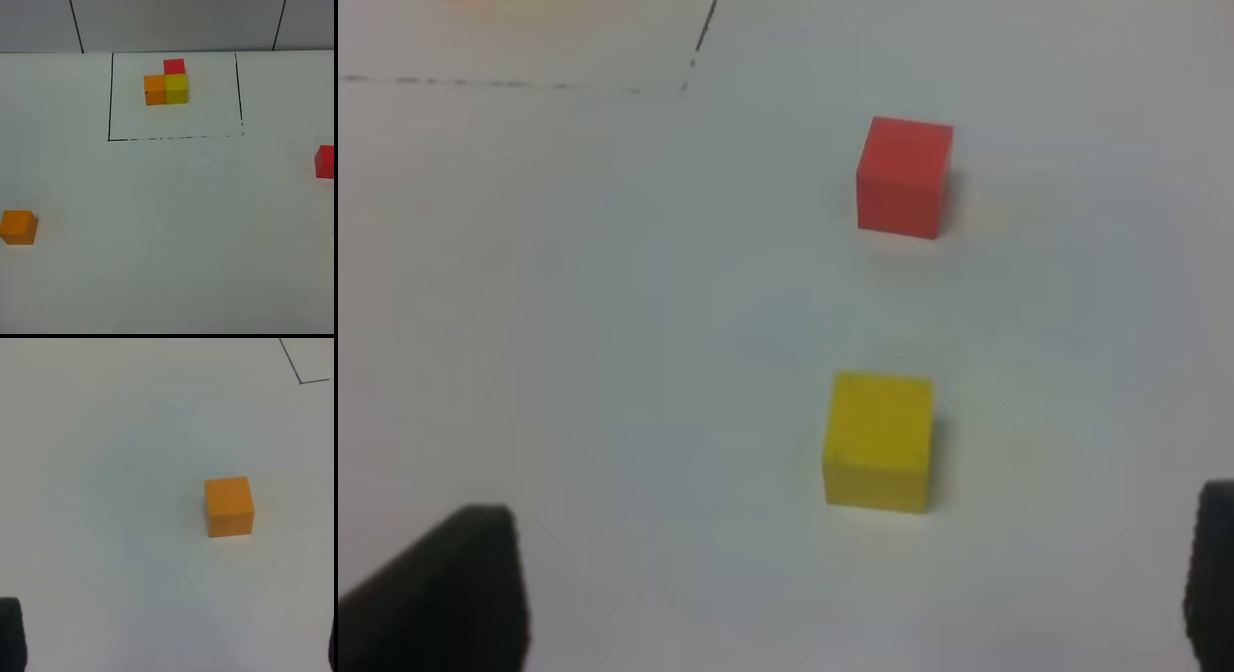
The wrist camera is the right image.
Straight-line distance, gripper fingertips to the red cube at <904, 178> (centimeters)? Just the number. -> 31.8
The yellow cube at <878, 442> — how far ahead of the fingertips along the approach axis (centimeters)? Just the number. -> 19.9
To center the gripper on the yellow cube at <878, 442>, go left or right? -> right
